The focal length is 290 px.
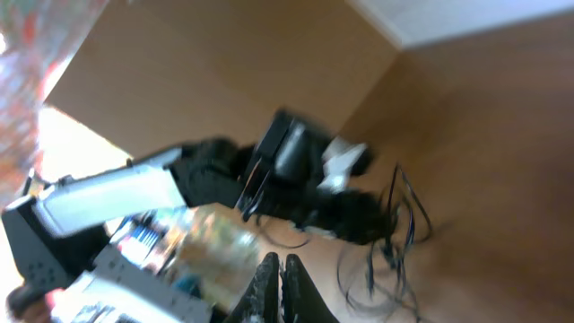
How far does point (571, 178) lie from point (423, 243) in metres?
0.176

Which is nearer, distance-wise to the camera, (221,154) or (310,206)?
(221,154)

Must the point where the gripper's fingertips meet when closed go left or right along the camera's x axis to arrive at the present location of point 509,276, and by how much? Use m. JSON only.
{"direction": "right", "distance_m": 0.229}

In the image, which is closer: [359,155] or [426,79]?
[359,155]

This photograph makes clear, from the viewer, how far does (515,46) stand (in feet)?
1.588

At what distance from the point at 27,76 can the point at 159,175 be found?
7.922 feet

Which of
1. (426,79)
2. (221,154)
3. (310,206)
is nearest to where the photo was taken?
(221,154)

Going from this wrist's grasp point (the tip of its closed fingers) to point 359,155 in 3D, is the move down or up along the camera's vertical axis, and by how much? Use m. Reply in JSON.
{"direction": "up", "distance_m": 0.041}

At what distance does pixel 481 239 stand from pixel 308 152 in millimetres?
236

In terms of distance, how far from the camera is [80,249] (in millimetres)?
370

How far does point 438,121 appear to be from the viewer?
0.538 meters

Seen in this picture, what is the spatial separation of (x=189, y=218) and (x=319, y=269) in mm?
2210

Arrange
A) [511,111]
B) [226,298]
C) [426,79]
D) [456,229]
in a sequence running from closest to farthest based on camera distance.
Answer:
[456,229] < [511,111] < [426,79] < [226,298]

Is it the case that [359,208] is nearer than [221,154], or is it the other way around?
[221,154]

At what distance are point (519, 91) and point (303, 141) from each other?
359 mm

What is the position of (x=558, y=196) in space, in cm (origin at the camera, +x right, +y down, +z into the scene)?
(28.4, 3.8, 29.9)

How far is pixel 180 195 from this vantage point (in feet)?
1.019

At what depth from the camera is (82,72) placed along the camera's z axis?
0.797 m

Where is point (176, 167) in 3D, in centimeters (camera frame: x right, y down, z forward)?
(-11.2, 0.7, 29.9)

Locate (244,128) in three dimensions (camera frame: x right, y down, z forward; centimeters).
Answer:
(-12.6, -10.0, 91.6)

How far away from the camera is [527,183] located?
0.333 meters

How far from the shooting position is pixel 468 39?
61.6 centimetres

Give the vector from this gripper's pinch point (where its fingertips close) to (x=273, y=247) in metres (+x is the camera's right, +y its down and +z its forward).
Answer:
(-0.033, 0.213, 0.738)

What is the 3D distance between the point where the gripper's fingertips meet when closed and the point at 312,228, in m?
0.272

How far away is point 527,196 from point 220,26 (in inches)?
31.29

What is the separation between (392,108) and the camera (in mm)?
724

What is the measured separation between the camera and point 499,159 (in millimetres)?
384
